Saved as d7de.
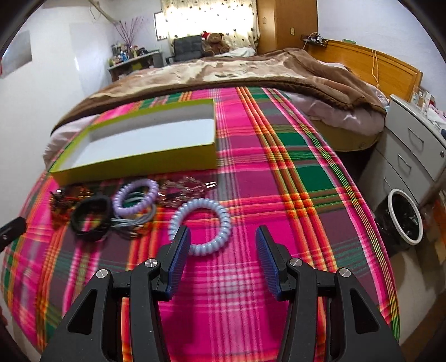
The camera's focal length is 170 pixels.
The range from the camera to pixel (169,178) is 18.4 cm.
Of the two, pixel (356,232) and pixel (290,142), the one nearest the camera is pixel (356,232).
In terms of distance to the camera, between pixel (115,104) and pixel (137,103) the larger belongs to pixel (115,104).
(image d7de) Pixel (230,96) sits 34.9 cm from the camera.
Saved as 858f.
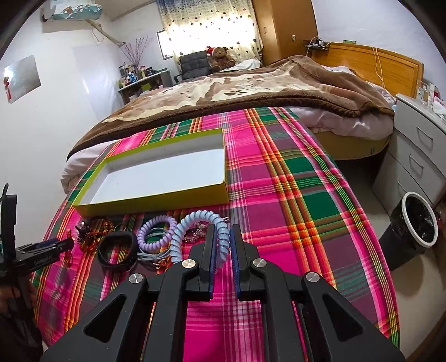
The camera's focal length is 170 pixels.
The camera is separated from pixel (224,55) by 194.9 cm.
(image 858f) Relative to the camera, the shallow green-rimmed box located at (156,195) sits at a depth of 19.2 cm.
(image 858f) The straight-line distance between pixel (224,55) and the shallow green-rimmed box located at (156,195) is 259.9 cm.
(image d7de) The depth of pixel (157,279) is 6.9 cm.
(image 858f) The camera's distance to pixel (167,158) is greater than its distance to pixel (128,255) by 15.5 cm.
